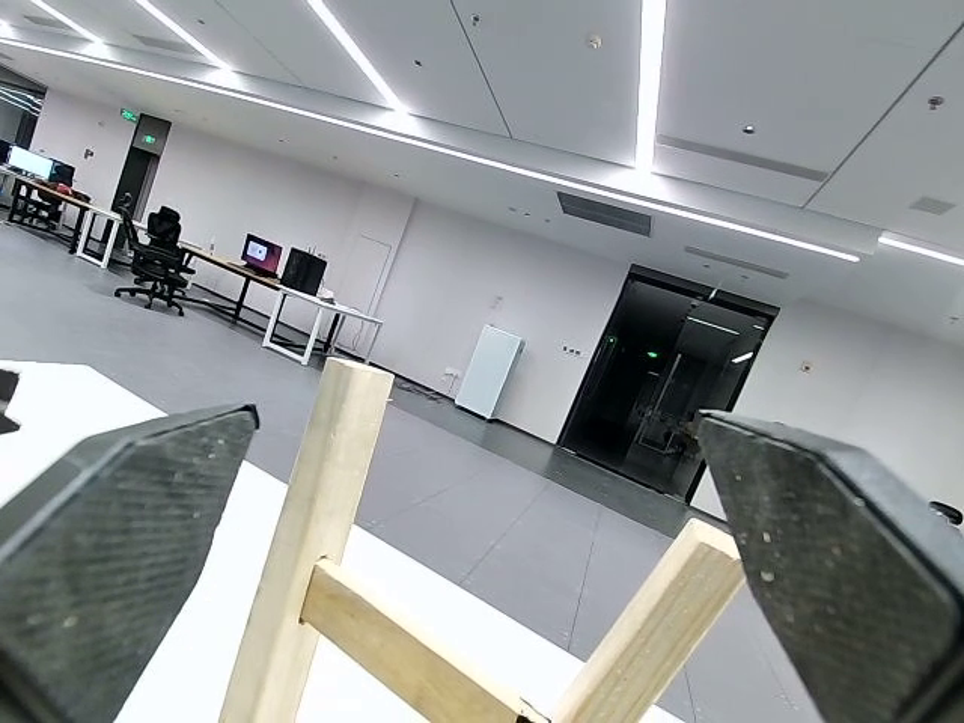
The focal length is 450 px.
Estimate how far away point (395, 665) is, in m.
0.19
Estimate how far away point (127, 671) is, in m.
0.06
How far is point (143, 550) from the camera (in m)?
0.06
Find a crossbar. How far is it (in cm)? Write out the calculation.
Pixel: (395, 643)
Edges: (384, 686), (422, 632)
Apparent size = √((422 − 384)² + (686 − 632)²) = 66 px
Real size ≈ 2.8 cm
Distance from the camera = focal length × real size / apparent size = 450 × 2.8 / 66 = 19.1 cm
